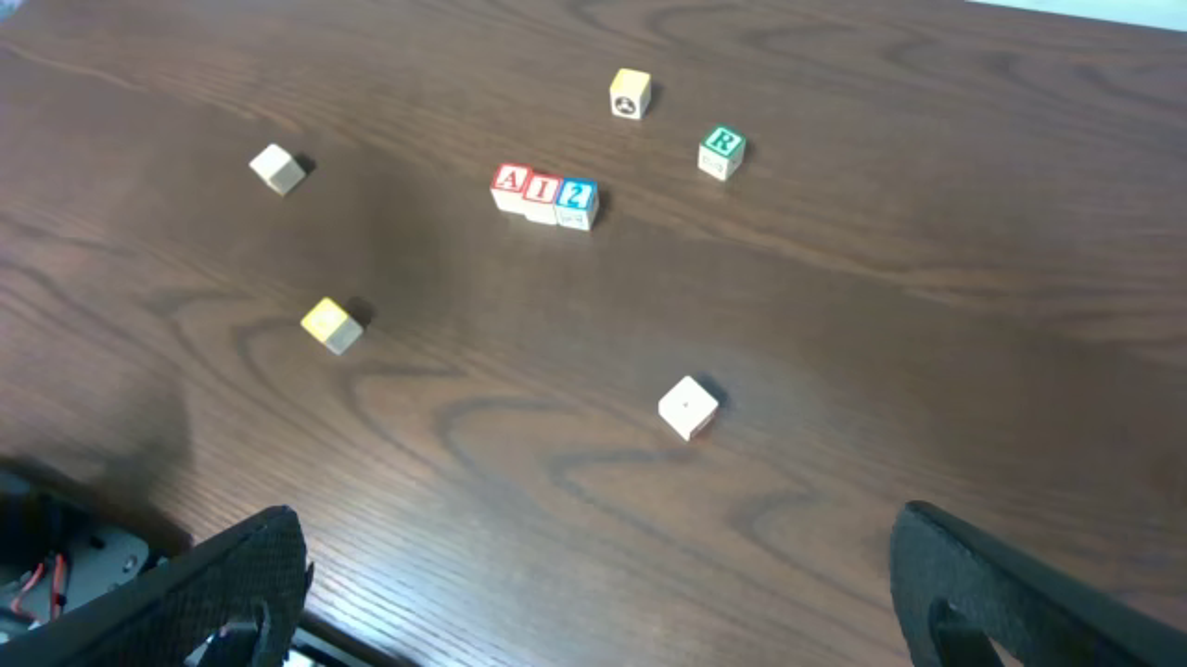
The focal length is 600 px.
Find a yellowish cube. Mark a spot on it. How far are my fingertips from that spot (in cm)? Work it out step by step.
Where the fingertips would meet: at (586, 551), depth ≈ 9.5 cm
Yellowish cube: at (327, 323), depth ≈ 48.5 cm
Forward = object depth - fingertip depth = 48.5 - 9.5 = 39.0 cm
Right of the fingertips ≈ -21.0 cm
Down from the fingertips ≈ -4.1 cm
Distance = √(forward² + right² + down²) = √(39.0² + (-21.0)² + (-4.1)²) = 44.5 cm
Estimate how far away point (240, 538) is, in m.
0.081
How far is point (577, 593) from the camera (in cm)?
41.0
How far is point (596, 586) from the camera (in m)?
0.411
